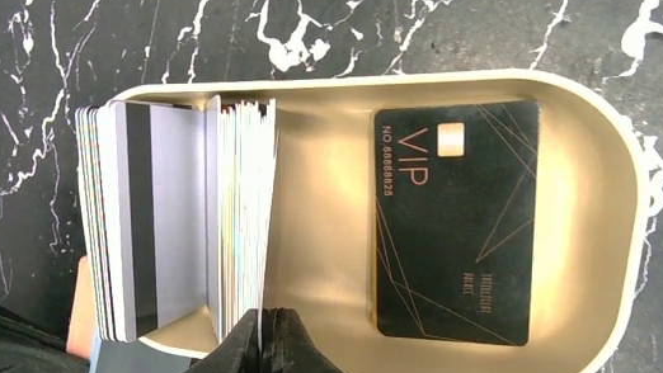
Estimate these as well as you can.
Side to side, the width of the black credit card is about 54 mm.
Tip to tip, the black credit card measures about 84 mm.
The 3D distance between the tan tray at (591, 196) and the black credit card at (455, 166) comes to 43 mm.
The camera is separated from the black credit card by 173 mm.
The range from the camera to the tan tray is 159 mm.
